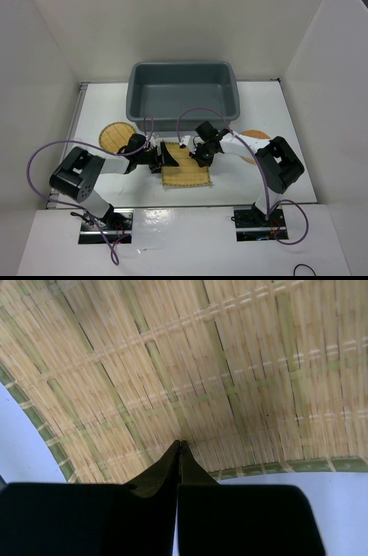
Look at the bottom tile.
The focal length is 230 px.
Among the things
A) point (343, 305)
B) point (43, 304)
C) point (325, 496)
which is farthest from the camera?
point (325, 496)

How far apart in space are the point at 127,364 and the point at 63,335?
4.2 centimetres

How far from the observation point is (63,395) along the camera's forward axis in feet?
0.485

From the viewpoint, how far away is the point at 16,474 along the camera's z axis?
0.190 m

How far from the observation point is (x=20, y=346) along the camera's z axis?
13.9cm

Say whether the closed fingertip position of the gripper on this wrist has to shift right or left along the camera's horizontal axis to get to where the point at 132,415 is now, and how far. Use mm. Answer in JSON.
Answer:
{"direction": "left", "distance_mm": 31}

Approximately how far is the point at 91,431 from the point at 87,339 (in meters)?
0.062

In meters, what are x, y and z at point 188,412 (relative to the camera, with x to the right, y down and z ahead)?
(-0.001, -0.002, 0.140)

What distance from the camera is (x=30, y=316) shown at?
0.132m

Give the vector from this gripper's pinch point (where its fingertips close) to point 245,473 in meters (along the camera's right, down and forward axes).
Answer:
(0.044, 0.019, 0.002)

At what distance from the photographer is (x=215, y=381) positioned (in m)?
0.128

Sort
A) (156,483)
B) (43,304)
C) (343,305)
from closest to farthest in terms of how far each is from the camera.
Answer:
(156,483) < (343,305) < (43,304)

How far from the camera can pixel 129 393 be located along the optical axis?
139mm

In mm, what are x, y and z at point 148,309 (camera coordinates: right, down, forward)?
(-22, -57, 119)

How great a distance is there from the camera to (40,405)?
155mm

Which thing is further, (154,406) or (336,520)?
(336,520)

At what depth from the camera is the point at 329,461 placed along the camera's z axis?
140 millimetres

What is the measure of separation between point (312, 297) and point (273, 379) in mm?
42

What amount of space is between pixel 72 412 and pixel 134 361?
0.197ft

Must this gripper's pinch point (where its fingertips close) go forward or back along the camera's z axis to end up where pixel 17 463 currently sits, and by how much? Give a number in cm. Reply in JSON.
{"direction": "forward", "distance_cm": 3.5}

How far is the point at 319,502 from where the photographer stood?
0.157m

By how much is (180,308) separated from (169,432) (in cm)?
7.4

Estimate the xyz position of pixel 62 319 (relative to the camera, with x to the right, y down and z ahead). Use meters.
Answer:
(-0.073, -0.056, 0.129)

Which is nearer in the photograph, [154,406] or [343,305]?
[343,305]

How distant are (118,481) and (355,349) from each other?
0.565 ft

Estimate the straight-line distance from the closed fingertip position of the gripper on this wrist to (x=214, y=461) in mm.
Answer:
25

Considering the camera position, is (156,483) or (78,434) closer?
(156,483)
